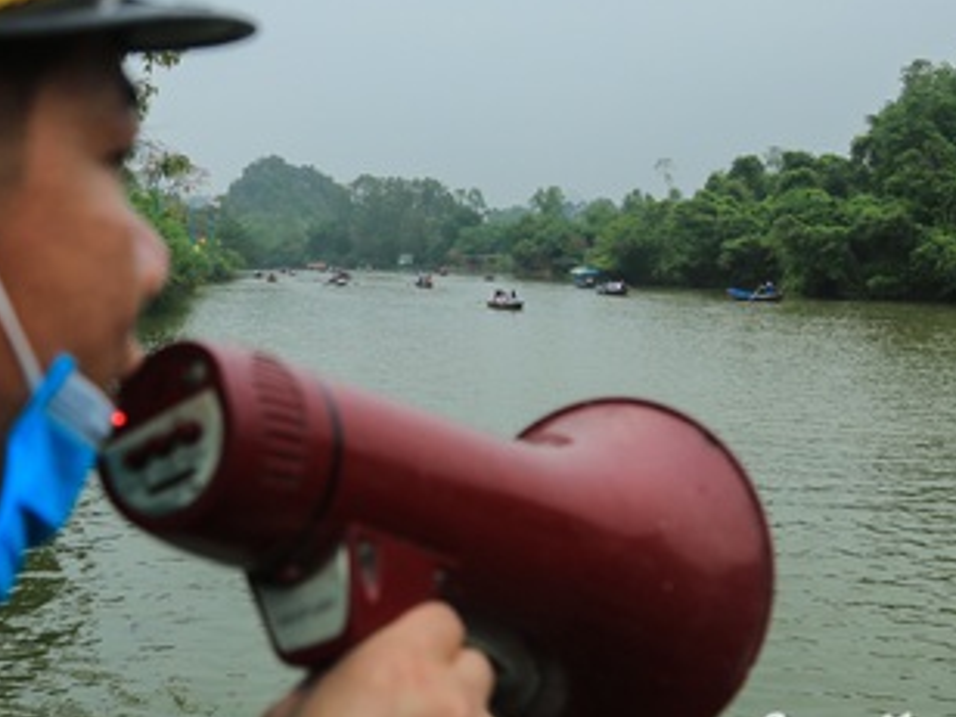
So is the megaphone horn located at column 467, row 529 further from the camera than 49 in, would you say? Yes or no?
No.
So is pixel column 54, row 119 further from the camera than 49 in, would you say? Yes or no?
No.
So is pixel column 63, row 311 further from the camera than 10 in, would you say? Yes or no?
Yes.
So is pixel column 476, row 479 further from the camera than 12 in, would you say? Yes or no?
Yes.
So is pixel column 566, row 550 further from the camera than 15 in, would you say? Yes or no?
Yes.
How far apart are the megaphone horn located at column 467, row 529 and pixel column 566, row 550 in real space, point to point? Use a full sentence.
Measured point to point, the megaphone horn located at column 467, row 529 and pixel column 566, row 550 are 5.5 cm apart.
